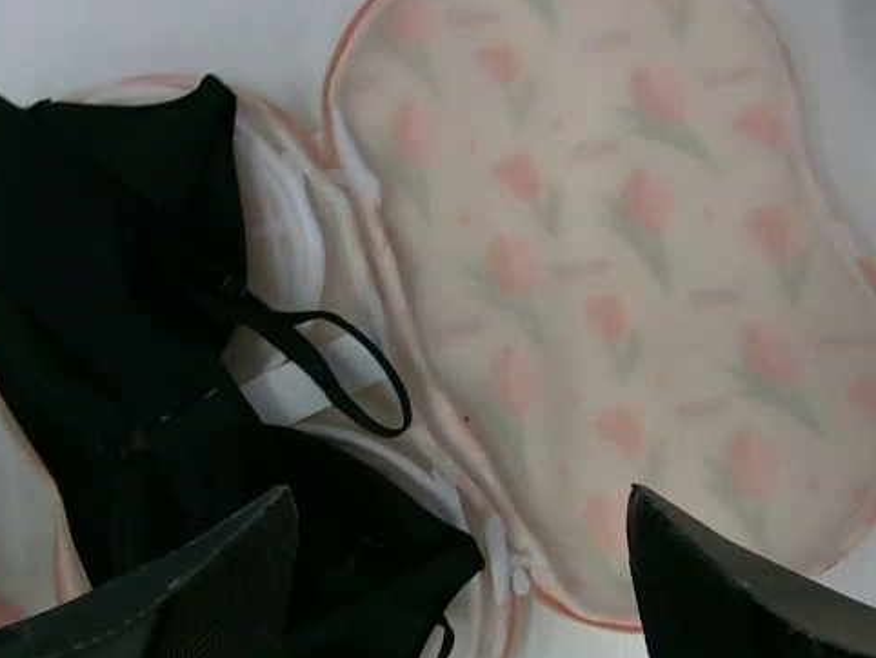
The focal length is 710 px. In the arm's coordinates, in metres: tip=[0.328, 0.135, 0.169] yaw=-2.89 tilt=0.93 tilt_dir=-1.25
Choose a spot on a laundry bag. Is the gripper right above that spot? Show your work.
Laundry bag: pixel (617, 277)
Where the gripper would land: (492, 475)
Offset right in the image ≈ 0.055 m
Offset up in the image ≈ 0.085 m
Image right, in the arm's axes = (cos(yaw), sin(yaw)) = (cos(-2.89), sin(-2.89)) = (-0.969, -0.249)
Image up, in the arm's axes = (-sin(yaw), cos(yaw)) = (0.249, -0.969)
Move = offset right × image right + offset up × image up = 0.055 × (-0.969, -0.249) + 0.085 × (0.249, -0.969) = (-0.032, -0.096) m
Target = tip + move = (0.328, 0.135) + (-0.032, -0.096) = (0.296, 0.039) m
Length of the move = √((-0.032)² + (-0.096)²) = 0.101 m
Lined up (within 0.02 m)? 0.101 ≥ 0.02, so no
